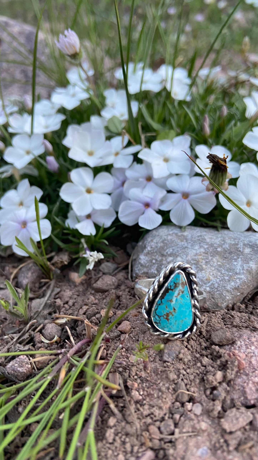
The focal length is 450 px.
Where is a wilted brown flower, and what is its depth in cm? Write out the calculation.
Position in the image: (218, 172)
Edges: (217, 155), (218, 192)
Apparent size = sqrt((218 - 217)**2 + (192 - 155)**2) = 37 px
True size ~ 1.4 cm
Depth = focal length * true size / apparent size = 450 * 1.4 / 37 = 17.0 cm
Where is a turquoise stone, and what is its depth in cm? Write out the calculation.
Position in the image: (173, 306)
Edges: (169, 332), (179, 270)
Apparent size = sqrt((179 - 169)**2 + (332 - 270)**2) = 63 px
True size ~ 2.1 cm
Depth = focal length * true size / apparent size = 450 * 2.1 / 63 = 15.0 cm
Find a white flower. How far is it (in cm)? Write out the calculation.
Position in the image: (187, 199)
Edges: (162, 209), (212, 192)
Apparent size = sqrt((212 - 162)**2 + (209 - 192)**2) = 53 px
True size ~ 2.2 cm
Depth = focal length * true size / apparent size = 450 * 2.2 / 53 = 18.7 cm
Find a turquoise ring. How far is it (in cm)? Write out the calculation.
Position in the image: (172, 302)
Edges: (170, 263), (173, 339)
Apparent size = sqrt((173 - 170)**2 + (339 - 263)**2) = 76 px
True size ~ 2.5 cm
Depth = focal length * true size / apparent size = 450 * 2.5 / 76 = 14.8 cm
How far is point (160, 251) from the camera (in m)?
0.18
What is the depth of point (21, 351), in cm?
15.9
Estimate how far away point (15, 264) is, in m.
0.20
